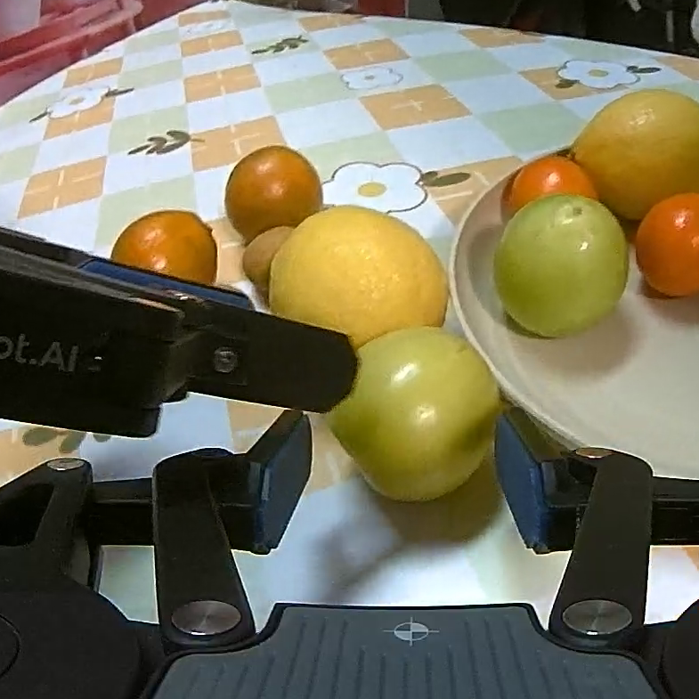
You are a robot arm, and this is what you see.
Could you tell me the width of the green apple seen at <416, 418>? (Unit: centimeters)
4 cm
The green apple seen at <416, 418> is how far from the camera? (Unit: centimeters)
14 cm
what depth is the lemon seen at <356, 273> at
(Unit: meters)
0.20 m
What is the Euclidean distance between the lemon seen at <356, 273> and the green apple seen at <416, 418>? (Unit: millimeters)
67 mm
